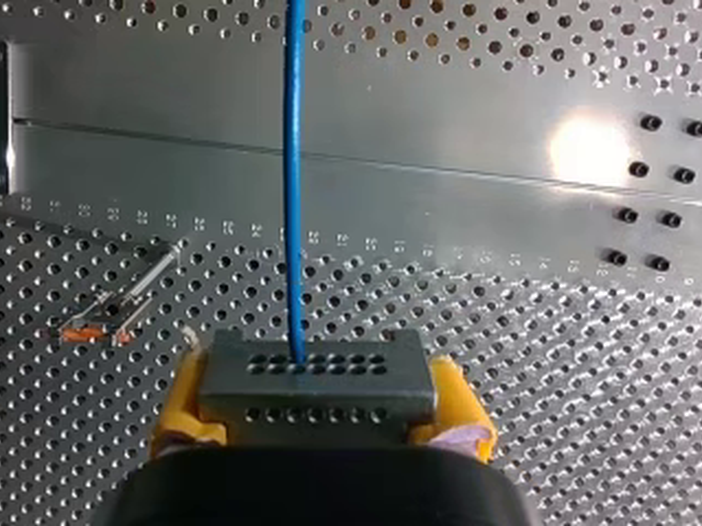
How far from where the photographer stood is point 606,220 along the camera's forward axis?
18.10 inches

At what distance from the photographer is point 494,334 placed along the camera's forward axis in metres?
0.48

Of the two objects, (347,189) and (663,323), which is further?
(663,323)

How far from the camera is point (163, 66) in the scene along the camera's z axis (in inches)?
16.76

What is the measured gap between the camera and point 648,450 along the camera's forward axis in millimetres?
506

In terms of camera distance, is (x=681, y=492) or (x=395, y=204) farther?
(x=681, y=492)

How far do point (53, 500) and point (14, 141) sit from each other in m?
0.28

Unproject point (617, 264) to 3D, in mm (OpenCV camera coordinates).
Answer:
(180, 1, 463)

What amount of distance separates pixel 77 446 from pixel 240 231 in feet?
0.70

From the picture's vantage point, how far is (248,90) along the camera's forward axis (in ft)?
1.41

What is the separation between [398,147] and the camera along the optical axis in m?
0.44

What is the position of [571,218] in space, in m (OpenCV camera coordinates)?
(0.148, -0.030, 0.458)

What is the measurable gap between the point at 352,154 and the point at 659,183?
0.20 metres

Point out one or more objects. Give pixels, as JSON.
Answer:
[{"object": "blue cable", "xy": [295, 165]}, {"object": "grey connector", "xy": [306, 369]}]

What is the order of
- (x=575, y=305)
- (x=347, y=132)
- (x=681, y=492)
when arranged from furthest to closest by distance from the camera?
(x=681, y=492), (x=575, y=305), (x=347, y=132)

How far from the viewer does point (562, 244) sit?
46.3 cm

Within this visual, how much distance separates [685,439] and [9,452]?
0.51 metres

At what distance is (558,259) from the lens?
1.528 ft
